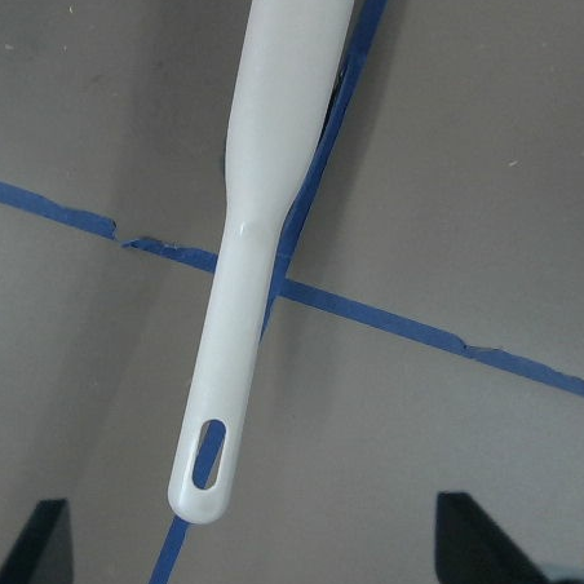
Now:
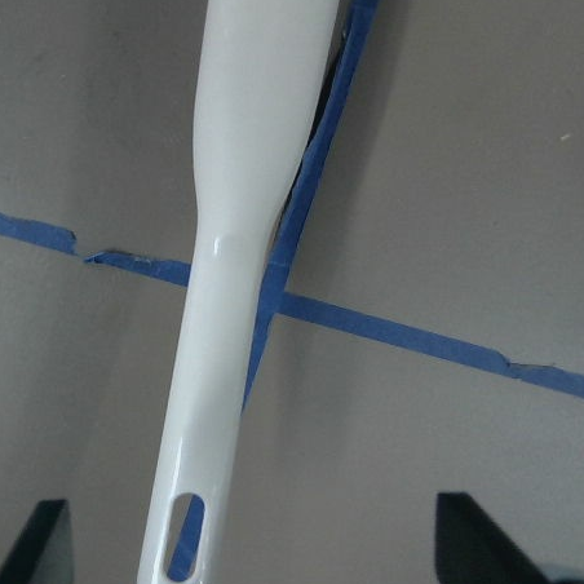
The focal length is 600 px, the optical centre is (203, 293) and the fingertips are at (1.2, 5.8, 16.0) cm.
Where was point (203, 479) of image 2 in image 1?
[226, 409]
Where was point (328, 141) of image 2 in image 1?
[327, 155]
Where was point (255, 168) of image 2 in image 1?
[275, 171]
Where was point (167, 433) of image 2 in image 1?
[198, 373]
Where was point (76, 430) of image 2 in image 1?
[105, 389]
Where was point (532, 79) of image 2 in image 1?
[488, 116]
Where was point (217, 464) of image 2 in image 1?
[237, 400]
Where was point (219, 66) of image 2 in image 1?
[253, 77]
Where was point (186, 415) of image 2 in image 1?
[214, 360]
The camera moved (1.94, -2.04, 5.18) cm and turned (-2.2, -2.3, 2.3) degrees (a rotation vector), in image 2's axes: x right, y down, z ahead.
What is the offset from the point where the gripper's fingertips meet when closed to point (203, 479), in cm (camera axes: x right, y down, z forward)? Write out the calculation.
In image 1: (226, 409)
Lens distortion: small
Without the rotation = (226, 409) rotated by (2.2, 2.3, -2.3) degrees = (254, 384)
Disparity in y = 384 - 479 = -95 px
Pixels from centre = 384 - 293 = 91 px
Depth = (focal length * move down - pixels from centre * move ahead) / disparity = (600 * (-2.04) - 91 * 5.18) / (-95) = (-1224 - 471.38) / (-95) = -1695.38 / (-95) = 17.8 cm
Right of the camera = (x - centre x) * depth / focal length = (203 - 203) * 17.8 / 600 = 0.0 cm
Down from the camera = (y - centre y) * depth / focal length = (479 - 293) * 17.8 / 600 = 5.5 cm
From the fingertips = (right, down, depth) - fingertips = (0.0, 5.5, 17.8) - (1.2, 5.8, 16.0) = (-1.2, -0.3, 1.8) cm
Between the fingers? no
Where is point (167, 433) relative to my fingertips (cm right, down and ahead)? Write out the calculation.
In image 1: (198, 373)
Lens distortion: small
Without the rotation = (198, 373) rotated by (2.2, 2.3, -2.3) degrees = (225, 349)
Disparity in y = 349 - 433 = -84 px
Pixels from centre = 349 - 293 = 56 px
Depth = (focal length * move down - pixels from centre * move ahead) / disparity = (600 * (-2.04) - 56 * 5.18) / (-84) = (-1224 - 290.08) / (-84) = -1514.08 / (-84) = 18.0 cm
Right of the camera = (x - centre x) * depth / focal length = (167 - 203) * 18.0 / 600 = -1.1 cm
Down from the camera = (y - centre y) * depth / focal length = (433 - 293) * 18.0 / 600 = 4.2 cm
From the fingertips = (right, down, depth) - fingertips = (-1.1, 4.2, 18.0) - (1.2, 5.8, 16.0) = (-2.3, -1.6, 2.0) cm
Between the fingers? no
